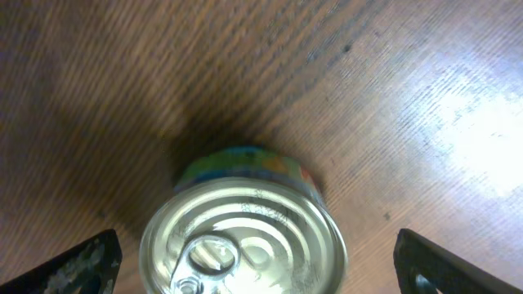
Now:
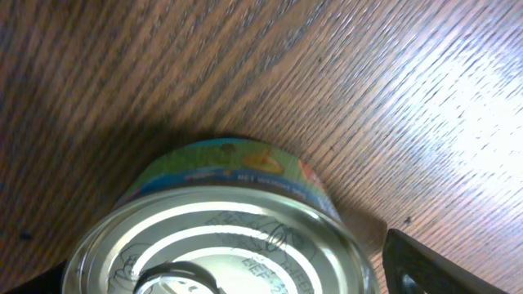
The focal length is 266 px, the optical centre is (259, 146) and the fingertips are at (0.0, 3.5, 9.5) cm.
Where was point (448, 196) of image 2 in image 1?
[416, 199]
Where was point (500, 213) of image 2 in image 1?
[455, 213]
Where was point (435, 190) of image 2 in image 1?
[407, 194]
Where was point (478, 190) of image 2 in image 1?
[438, 195]
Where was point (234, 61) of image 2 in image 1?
[267, 98]
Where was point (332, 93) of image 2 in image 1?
[334, 122]
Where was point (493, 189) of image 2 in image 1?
[449, 194]
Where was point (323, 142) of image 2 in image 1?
[325, 155]
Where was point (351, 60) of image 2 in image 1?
[349, 100]
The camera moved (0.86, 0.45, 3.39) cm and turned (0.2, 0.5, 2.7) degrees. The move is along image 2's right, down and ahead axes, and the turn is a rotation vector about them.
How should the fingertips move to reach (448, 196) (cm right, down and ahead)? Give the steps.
Match in image 1: (416, 199)
Lens distortion: small
With the camera's turn undone = (416, 199) rotated by (-0.2, -0.5, -2.7) degrees = (415, 192)
Disparity in x = 415 − 448 = -33 px
Pixels from centre = 415 − 259 = 156 px
Depth = (focal length × move right − pixels from centre × move ahead) ÷ disparity = (266 × 0.86 − 156 × 3.39) ÷ (-33) = (228.76 − 528.84) ÷ (-33) = -300.08 ÷ (-33) = 9.1 cm
Right of the camera = (x − centre x) × depth ÷ focal length = (448 − 259) × 9.1 ÷ 266 = 6.5 cm
Down from the camera = (y − centre y) × depth ÷ focal length = (196 − 146) × 9.1 ÷ 266 = 1.7 cm
From the fingertips = (right, down, depth) − fingertips = (6.5, 1.7, 9.1) − (0.0, 3.5, 9.5) = (6.5, -1.8, -0.4) cm
Between the fingers? no
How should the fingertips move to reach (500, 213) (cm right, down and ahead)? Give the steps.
Match in image 1: (455, 213)
Lens distortion: small
With the camera's turn undone = (455, 213) rotated by (-0.2, -0.5, -2.7) degrees = (455, 204)
Disparity in x = 455 − 500 = -45 px
Pixels from centre = 455 − 259 = 196 px
Depth = (focal length × move right − pixels from centre × move ahead) ÷ disparity = (266 × 0.86 − 196 × 3.39) ÷ (-45) = (228.76 − 664.44) ÷ (-45) = -435.68 ÷ (-45) = 9.7 cm
Right of the camera ≈ 8.9 cm
Down from the camera ≈ 2.5 cm
From the fingertips = (right, down, depth) − fingertips = (8.9, 2.5, 9.7) − (0.0, 3.5, 9.5) = (8.9, -1.0, 0.2) cm
Between the fingers? no
